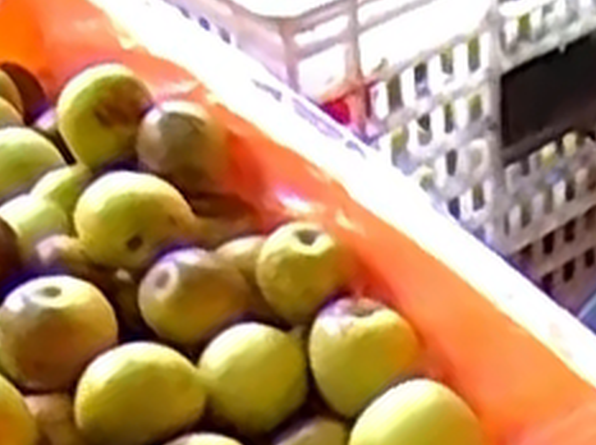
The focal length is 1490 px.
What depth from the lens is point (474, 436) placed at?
49.7 cm

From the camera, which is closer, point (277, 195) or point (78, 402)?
point (78, 402)

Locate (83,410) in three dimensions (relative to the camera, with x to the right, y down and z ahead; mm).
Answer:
(-70, 62, 506)

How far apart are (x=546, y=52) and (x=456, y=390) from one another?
1.028 ft

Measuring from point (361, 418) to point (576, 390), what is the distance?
7.8cm

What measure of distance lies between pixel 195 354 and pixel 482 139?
0.293 metres

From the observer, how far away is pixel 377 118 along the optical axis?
2.413 ft

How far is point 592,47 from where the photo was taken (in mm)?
811

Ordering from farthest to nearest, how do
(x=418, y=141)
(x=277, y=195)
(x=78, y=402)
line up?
(x=418, y=141) → (x=277, y=195) → (x=78, y=402)

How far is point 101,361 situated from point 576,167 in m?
0.413

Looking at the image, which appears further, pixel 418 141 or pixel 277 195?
pixel 418 141

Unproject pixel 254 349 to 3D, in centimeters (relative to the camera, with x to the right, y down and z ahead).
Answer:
(-1.5, 4.4, 53.0)

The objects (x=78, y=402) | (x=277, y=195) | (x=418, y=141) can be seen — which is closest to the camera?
(x=78, y=402)

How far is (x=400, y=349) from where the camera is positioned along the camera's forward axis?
1.738ft

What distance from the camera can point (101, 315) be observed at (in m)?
0.544

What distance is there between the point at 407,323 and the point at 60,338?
0.121 metres

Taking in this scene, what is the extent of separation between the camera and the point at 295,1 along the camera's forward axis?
0.665 metres

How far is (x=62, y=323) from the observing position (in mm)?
534

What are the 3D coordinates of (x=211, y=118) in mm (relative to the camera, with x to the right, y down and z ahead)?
(-36, -43, 616)

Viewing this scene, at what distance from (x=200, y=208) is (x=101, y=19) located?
0.146 m

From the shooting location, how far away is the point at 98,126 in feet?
2.054

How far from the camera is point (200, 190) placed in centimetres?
60.3
